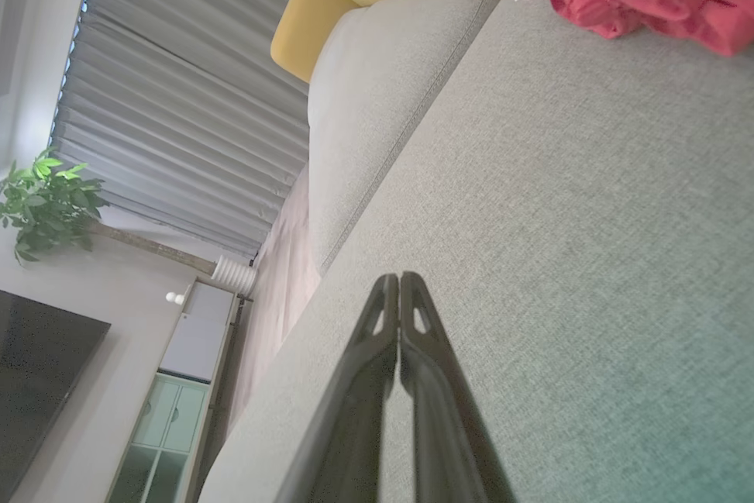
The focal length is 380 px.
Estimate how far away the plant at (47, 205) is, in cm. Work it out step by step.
Physical span: about 72.7 cm
Endpoints: (37, 156), (57, 247)
Span in the image = sqrt((57 - 37)^2 + (247 - 156)^2) = 93 px
Distance = focal length * physical span / span in the image = 380 * 72.7 / 93 = 297.1 cm
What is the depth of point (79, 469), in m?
1.977
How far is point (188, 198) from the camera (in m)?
3.735
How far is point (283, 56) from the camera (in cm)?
252.1
